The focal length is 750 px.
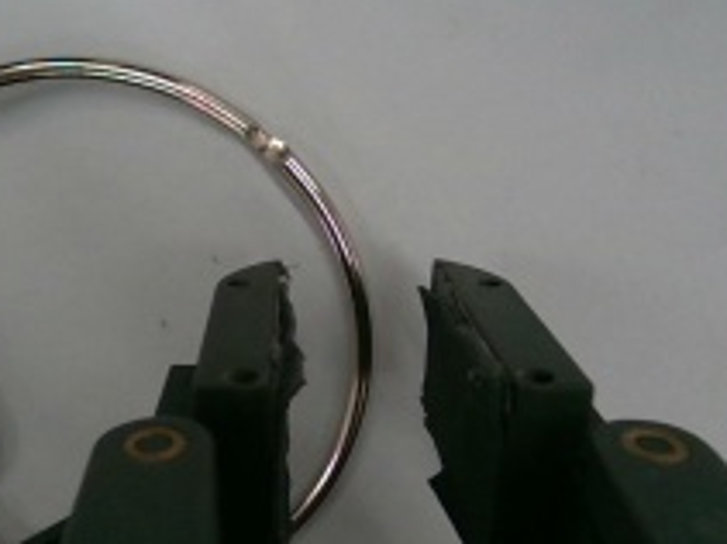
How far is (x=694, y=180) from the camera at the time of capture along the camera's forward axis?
0.123m

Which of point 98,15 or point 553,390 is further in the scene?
point 98,15

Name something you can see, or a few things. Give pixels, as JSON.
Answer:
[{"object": "key ring", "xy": [101, 266]}]

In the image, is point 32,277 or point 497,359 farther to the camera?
point 32,277

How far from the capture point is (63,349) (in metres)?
0.119

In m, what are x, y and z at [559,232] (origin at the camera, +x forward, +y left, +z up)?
(0.123, -0.031, 0.006)

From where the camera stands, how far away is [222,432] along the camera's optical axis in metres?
0.071

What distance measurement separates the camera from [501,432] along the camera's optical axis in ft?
0.240

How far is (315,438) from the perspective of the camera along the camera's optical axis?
0.404 ft

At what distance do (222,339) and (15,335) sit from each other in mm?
58

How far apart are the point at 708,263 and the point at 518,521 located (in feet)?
0.225

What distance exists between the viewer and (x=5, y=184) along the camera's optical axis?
115 millimetres

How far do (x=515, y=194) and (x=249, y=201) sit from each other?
4.2cm

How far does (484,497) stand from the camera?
0.252 ft

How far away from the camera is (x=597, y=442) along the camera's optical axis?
0.233 feet

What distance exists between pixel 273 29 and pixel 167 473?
77 mm

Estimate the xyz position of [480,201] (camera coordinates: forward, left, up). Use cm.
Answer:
(12.1, -1.8, 1.1)

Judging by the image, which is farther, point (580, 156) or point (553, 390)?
point (580, 156)
